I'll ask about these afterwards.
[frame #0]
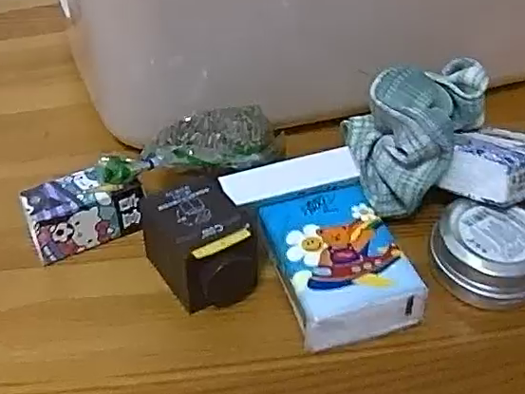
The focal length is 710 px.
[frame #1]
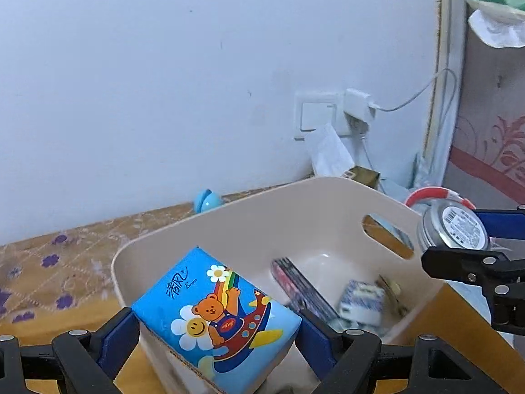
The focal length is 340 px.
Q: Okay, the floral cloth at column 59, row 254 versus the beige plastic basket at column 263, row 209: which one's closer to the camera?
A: The beige plastic basket.
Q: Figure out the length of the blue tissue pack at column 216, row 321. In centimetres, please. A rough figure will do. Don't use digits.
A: Six centimetres.
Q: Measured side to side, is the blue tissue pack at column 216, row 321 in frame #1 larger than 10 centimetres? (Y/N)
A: N.
